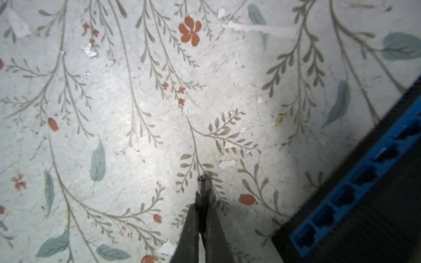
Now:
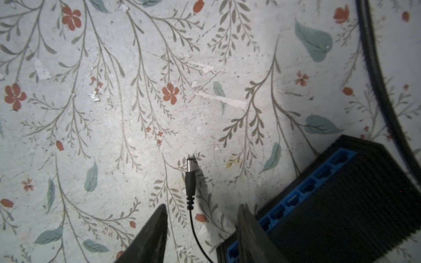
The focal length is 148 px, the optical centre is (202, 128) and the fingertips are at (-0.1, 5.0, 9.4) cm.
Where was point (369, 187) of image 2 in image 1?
out of view
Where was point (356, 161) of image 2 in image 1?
out of view
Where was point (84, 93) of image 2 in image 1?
[77, 48]
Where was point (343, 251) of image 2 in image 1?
out of view
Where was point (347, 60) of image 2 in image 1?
out of view
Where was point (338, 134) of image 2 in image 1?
out of view
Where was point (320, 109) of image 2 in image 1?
[403, 23]
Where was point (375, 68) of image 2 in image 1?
out of view
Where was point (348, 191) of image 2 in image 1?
out of view
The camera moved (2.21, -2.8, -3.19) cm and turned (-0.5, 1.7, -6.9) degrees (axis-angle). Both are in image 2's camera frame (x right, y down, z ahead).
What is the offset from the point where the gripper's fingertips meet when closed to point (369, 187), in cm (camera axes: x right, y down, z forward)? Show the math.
In image 1: out of view, so can't triangulate
Depth by eye ≈ 9.6 cm
Right of the camera ≈ 10.8 cm
Down from the camera ≈ 3.6 cm
From the fingertips = (right, down, depth) − fingertips = (10.8, 3.6, 9.6) − (-0.1, 5.0, 9.4) = (10.9, -1.4, 0.2) cm
If I closed now, would that point be between the fingertips? no
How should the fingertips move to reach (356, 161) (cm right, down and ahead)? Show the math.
In image 1: out of view, so can't triangulate
Depth by eye ≈ 9.6 cm
Right of the camera = (x − centre x) × depth / focal length = (356 − 202) × 9.6 / 148 = 10.0 cm
Down from the camera = (y − centre y) × depth / focal length = (161 − 128) × 9.6 / 148 = 2.1 cm
From the fingertips = (right, down, depth) − fingertips = (10.0, 2.1, 9.6) − (-0.1, 5.0, 9.4) = (10.1, -2.9, 0.2) cm
If I closed now, would that point be between the fingertips? no
